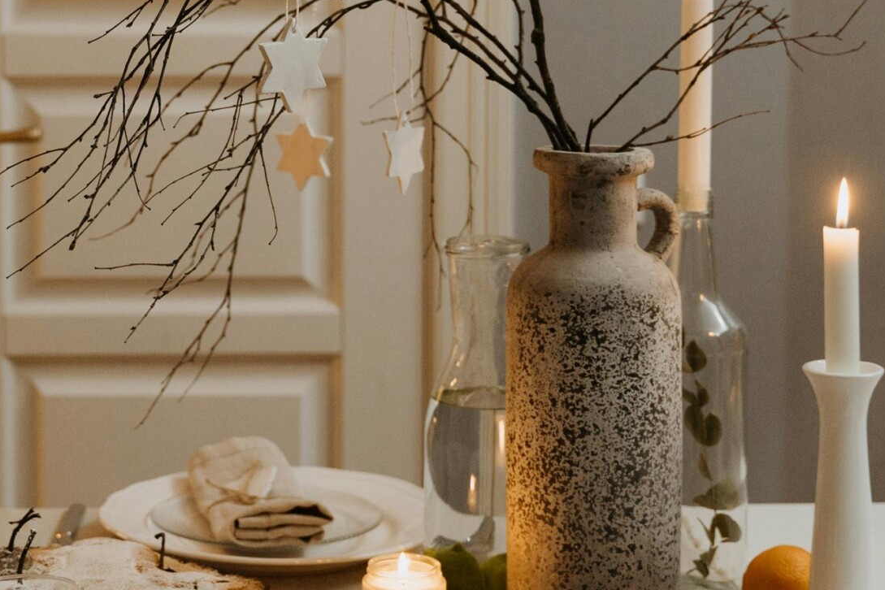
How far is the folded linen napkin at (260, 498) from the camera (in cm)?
119.8
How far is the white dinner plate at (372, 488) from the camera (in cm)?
124.2
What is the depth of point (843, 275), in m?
0.907
